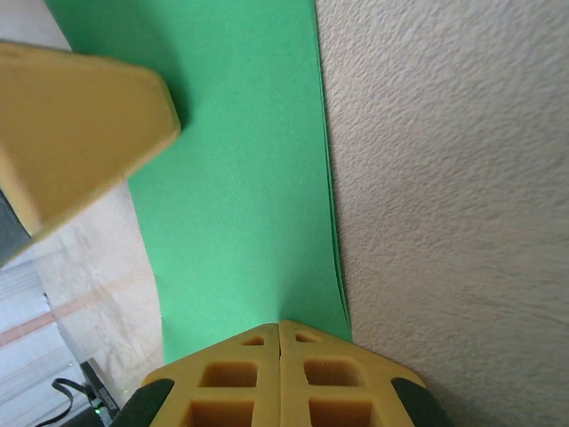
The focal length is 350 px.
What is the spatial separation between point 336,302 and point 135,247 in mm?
114

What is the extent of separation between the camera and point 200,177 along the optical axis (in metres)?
0.094

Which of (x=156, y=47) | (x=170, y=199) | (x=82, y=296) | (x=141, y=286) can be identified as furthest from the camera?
(x=82, y=296)

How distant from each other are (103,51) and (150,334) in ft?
0.484

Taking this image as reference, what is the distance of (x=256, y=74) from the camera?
0.067 metres

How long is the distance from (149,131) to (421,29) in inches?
2.41

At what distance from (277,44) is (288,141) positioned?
17mm

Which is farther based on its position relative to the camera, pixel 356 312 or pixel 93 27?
pixel 93 27

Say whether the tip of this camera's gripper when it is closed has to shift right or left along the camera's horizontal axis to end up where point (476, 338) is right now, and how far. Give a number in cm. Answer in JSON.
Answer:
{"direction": "right", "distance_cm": 3.0}

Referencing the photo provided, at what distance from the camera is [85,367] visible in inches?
19.29

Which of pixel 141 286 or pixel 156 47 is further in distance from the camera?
pixel 141 286

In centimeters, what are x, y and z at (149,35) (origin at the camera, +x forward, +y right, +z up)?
(8.7, -3.3, 4.4)

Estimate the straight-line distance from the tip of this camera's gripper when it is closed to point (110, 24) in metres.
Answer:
0.101

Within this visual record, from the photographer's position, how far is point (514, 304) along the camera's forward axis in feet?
0.159

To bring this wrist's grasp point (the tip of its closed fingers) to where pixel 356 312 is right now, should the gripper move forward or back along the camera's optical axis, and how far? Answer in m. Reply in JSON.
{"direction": "back", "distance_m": 0.022}

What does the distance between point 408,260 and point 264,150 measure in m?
0.035

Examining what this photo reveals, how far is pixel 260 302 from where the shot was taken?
3.71 inches

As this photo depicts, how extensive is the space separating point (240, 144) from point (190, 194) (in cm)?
3.1

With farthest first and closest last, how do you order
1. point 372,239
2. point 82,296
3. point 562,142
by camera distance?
point 82,296, point 372,239, point 562,142

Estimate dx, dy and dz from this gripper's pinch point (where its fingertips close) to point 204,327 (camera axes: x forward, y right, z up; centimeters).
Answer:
(3.6, -2.9, -0.9)

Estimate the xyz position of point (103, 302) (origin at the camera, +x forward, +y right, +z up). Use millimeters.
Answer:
(258, -133, -68)

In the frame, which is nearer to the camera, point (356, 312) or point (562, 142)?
point (562, 142)

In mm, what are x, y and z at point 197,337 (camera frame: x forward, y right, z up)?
(139, -34, -50)

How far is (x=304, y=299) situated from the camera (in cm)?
8.1

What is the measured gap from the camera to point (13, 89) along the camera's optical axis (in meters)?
0.063

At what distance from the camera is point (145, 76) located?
0.079 meters

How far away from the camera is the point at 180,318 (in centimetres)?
14.5
